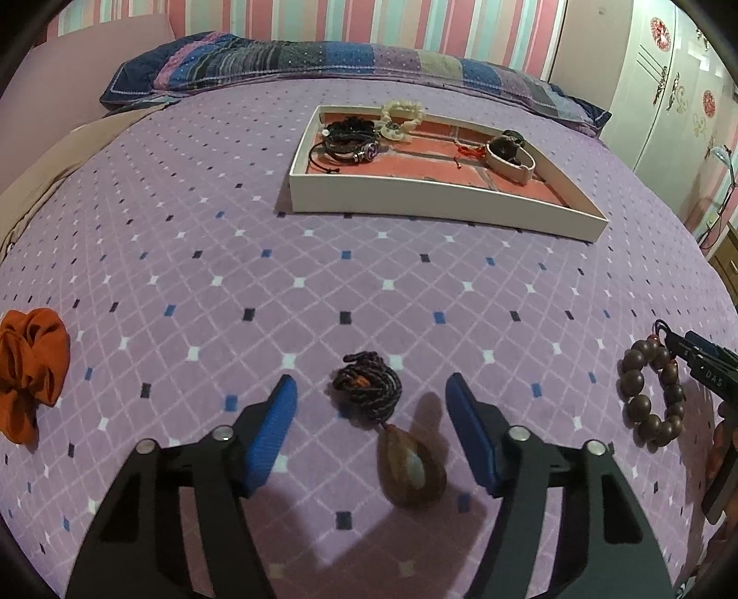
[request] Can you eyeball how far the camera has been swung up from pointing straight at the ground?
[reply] 39°
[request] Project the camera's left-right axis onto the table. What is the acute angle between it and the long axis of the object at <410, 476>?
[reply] 63°
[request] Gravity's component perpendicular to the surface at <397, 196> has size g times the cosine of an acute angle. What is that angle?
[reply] 88°
